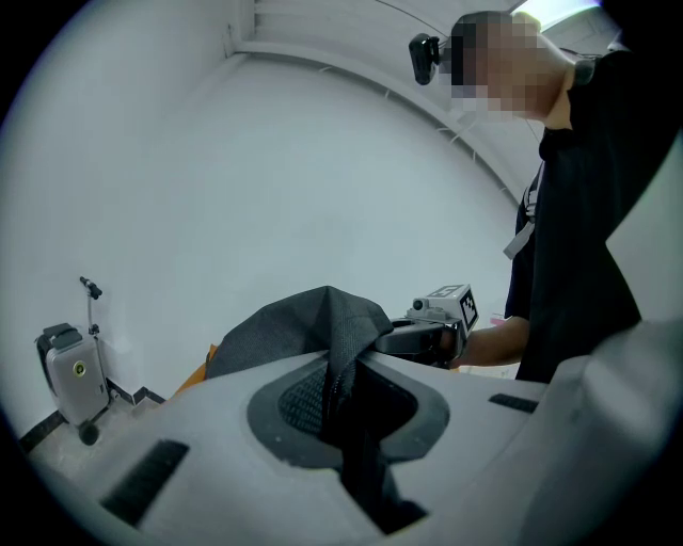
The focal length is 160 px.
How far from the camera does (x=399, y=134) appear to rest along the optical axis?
94.4 centimetres

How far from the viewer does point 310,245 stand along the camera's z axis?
78.6 cm

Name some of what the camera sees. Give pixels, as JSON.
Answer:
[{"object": "backpack", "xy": [311, 326]}]

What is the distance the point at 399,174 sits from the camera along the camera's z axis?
941mm

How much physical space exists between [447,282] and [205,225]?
5.027 feet

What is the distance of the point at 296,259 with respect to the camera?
0.764 meters

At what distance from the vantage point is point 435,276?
1018 mm

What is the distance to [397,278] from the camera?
92.9 centimetres

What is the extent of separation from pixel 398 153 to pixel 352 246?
0.783 meters

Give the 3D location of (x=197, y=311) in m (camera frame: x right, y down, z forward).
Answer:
(-0.697, 0.191, 0.613)

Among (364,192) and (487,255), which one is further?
(487,255)

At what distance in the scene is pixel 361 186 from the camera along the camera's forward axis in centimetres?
86.9

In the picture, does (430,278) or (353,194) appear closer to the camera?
(353,194)

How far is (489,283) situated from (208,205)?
7.214 ft

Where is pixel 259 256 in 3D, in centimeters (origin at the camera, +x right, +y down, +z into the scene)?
(-39.0, -7.6, 71.3)

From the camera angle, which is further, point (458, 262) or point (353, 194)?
point (458, 262)

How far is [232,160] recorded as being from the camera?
663 millimetres

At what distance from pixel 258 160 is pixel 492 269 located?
207.2 cm
